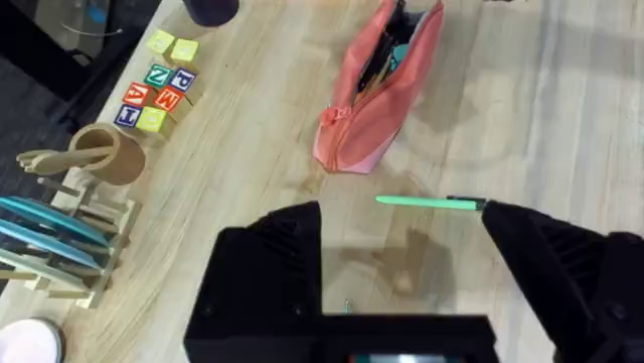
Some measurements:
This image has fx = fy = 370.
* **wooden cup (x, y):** 101,156
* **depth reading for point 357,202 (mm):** 437
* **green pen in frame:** 1.
